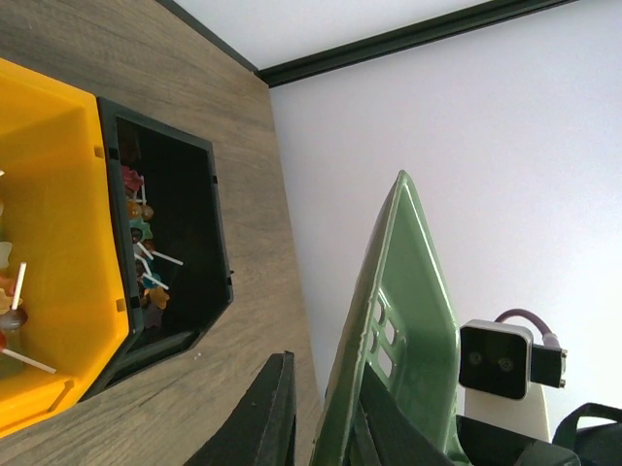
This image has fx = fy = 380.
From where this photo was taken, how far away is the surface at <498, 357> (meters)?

approximately 0.235m

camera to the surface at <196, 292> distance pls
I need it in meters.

approximately 0.333m

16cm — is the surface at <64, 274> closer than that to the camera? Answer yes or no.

no

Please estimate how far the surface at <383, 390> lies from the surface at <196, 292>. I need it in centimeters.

approximately 28.7cm

